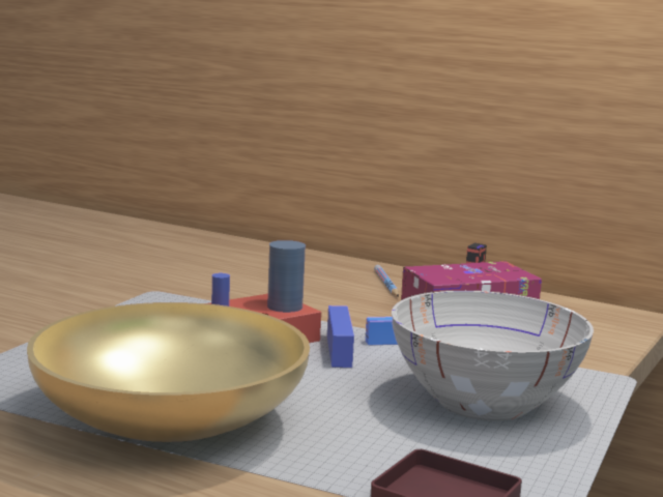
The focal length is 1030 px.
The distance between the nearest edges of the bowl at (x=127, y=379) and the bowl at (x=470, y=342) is 0.067 m.
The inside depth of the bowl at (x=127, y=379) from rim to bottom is 0.054 m.
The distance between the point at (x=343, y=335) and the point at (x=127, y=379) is 0.178 m.
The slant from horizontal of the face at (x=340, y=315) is 0 deg.
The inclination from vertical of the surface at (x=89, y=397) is 8 deg.
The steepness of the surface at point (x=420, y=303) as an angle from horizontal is 82 deg.
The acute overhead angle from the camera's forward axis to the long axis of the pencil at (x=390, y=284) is 9 deg.
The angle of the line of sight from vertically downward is 76 deg.
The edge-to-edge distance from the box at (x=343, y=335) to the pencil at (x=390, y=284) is 0.134 m.
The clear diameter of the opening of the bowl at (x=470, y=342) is 0.143 m.
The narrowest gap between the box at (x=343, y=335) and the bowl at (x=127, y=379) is 0.073 m.
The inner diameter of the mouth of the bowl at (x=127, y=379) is 0.183 m.
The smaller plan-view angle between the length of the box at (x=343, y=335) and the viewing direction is 4 deg.
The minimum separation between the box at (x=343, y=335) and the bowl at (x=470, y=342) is 0.051 m.
